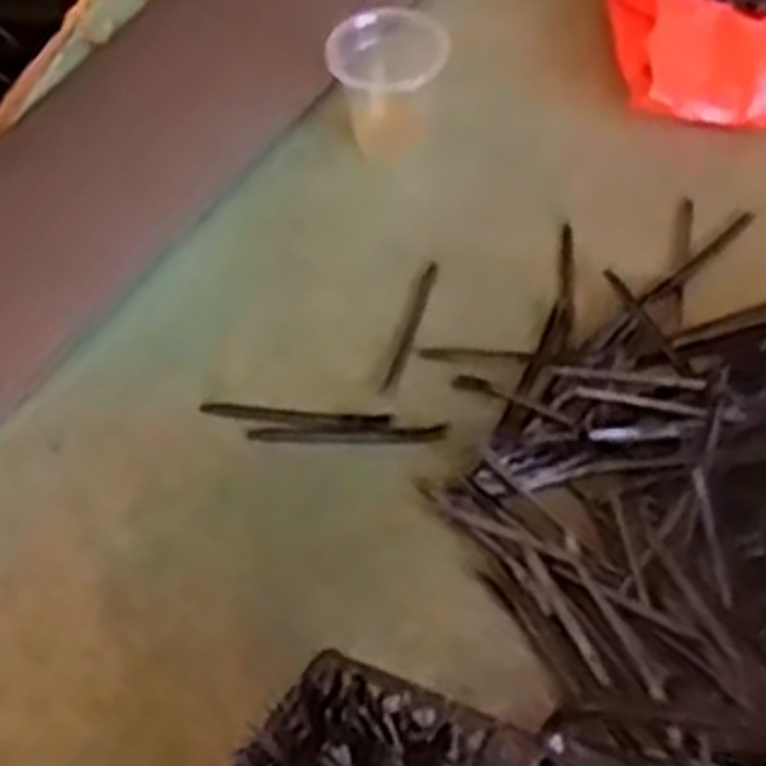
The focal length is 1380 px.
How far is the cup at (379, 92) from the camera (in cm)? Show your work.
Opposite edges: (386, 7), (386, 158)
Real span ≈ 8.2 cm
Apparent span = 158 − 7 = 151 px
Depth = focal length × real span ÷ apparent span = 1380 × 8.2 ÷ 151 = 74.9 cm
